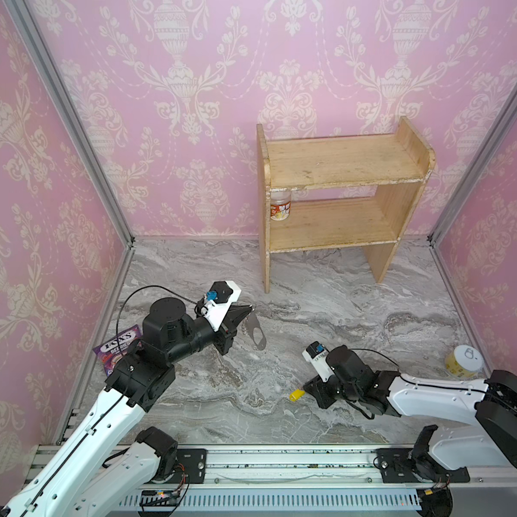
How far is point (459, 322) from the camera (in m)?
1.00
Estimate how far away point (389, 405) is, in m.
0.61
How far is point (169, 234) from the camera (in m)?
1.27
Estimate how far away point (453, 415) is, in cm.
52.1
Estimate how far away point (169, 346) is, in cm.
52.1
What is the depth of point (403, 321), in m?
1.00
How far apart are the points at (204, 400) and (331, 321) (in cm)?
44.2
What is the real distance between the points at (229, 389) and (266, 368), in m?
0.12
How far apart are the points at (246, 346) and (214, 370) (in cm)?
11.4
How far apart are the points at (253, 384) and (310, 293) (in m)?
0.36
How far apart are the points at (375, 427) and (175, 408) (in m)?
0.51
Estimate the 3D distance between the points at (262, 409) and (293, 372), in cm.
13.2
